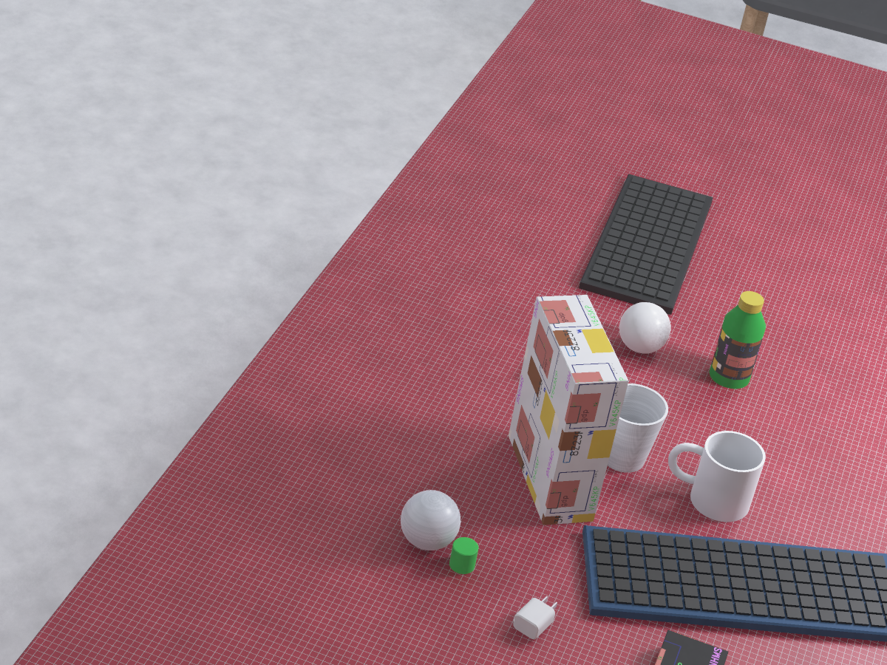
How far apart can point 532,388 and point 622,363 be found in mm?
276

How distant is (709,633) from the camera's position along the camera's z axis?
1.954 m

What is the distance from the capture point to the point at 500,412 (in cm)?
220.4

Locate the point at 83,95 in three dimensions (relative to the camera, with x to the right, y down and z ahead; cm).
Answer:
(-78.9, -52.0, 392.8)

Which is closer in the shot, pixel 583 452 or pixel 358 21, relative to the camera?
pixel 583 452

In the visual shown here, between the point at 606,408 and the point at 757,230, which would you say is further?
the point at 757,230

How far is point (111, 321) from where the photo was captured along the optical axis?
3320 mm

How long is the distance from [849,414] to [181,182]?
1.822m

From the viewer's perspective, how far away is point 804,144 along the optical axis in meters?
2.820

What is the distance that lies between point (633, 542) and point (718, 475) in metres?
0.130

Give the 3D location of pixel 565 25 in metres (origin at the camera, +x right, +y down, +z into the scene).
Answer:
(0.207, -0.520, 3.032)

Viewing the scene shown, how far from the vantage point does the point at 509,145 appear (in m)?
2.701

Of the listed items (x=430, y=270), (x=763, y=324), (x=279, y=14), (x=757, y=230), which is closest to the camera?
(x=763, y=324)

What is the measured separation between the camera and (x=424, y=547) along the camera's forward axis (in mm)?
1972

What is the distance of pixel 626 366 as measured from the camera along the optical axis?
2.310m

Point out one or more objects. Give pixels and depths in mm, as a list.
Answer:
- ball (644, 327): 2292 mm
- plug (534, 618): 1907 mm

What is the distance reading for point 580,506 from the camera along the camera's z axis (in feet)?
6.724

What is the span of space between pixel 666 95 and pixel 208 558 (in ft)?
4.223
